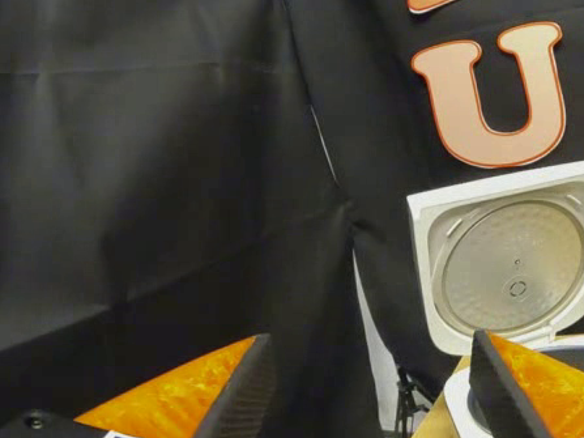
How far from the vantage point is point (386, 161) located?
96.8 cm

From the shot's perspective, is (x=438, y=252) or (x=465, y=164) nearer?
(x=438, y=252)

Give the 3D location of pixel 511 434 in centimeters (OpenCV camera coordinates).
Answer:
(5.6, 7.1, 9.0)

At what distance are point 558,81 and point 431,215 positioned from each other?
493 millimetres

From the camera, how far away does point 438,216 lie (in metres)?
0.404

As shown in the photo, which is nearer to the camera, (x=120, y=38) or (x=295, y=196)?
(x=120, y=38)

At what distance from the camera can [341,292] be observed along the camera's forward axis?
1.042 meters

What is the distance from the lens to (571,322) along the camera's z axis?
0.445 m

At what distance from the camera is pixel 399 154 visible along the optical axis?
945 mm

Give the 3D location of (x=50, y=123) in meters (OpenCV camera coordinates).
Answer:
(-0.354, -0.139, 0.515)

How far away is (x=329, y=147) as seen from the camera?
1.047 meters

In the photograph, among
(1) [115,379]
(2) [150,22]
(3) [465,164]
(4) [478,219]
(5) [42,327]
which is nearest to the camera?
(4) [478,219]

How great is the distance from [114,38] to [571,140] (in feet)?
2.801

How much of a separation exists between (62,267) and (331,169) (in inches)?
28.62

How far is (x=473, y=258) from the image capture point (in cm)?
42.6

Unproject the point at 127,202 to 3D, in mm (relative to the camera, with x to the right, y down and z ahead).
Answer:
(-255, -23, 609)

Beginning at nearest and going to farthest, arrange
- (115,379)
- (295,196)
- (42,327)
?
(42,327), (115,379), (295,196)

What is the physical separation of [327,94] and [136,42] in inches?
20.42

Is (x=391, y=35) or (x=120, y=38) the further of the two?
(x=391, y=35)

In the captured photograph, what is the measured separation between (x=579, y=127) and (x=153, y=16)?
843 mm

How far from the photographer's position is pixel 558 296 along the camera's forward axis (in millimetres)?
441

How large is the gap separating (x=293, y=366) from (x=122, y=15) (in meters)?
0.872

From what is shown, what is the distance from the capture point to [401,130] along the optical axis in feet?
3.038
